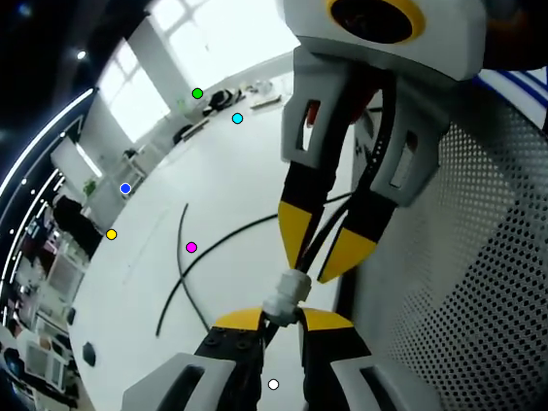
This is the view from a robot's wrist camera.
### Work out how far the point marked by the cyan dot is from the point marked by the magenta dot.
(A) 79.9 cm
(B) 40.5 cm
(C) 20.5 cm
A

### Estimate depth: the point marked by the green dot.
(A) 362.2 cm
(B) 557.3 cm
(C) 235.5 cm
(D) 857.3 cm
C

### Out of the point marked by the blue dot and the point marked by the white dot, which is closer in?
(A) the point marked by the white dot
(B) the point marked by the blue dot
A

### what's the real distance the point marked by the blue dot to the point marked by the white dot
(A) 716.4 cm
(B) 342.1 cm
B

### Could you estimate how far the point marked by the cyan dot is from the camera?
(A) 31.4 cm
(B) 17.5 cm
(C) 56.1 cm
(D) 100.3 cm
D

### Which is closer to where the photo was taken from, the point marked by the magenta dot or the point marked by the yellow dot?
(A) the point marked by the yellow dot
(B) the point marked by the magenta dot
B

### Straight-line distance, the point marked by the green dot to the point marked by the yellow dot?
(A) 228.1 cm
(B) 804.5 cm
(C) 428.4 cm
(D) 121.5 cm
A

